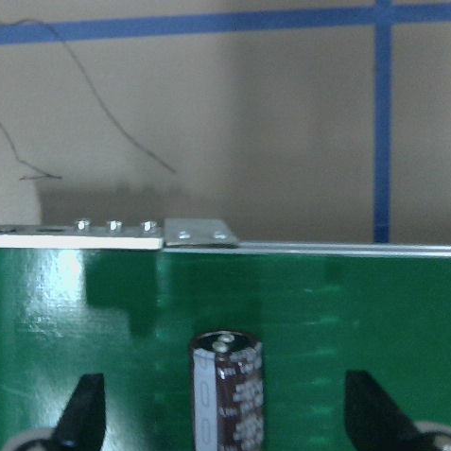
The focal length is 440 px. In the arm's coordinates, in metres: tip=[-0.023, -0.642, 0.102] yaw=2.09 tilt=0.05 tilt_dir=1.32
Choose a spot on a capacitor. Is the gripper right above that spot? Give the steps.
Capacitor: at (226, 356)
Spot straight below the gripper: (215, 360)
Offset right in the picture ~ 0.004 m
Offset up in the picture ~ 0.001 m
Picture right, in the arm's axes = (cos(yaw), sin(yaw)) = (cos(2.09), sin(2.09)) = (-0.496, 0.868)
Picture up, in the arm's axes = (-sin(yaw), cos(yaw)) = (-0.868, -0.496)
Move = offset right * picture right + offset up * picture up = 0.004 * (-0.496, 0.868) + 0.001 * (-0.868, -0.496) = (-0.003, 0.003) m
New position = tip + move = (-0.023, -0.642) + (-0.003, 0.003) = (-0.026, -0.639) m
Length of the move = sqrt((-0.003)**2 + 0.003**2) = 0.004 m
Lined up (within 0.02 m)? 0.004 < 0.02, so yes
